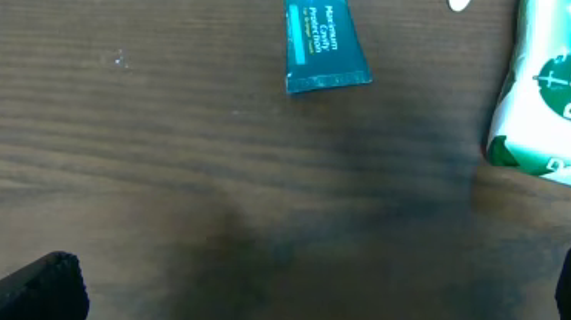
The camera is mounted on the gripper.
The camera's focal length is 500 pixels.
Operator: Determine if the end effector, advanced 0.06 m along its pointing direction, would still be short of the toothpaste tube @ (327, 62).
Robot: yep
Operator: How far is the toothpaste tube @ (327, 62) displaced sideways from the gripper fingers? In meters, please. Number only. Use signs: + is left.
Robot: -0.008
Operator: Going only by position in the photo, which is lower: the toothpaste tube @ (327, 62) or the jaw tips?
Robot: the jaw tips
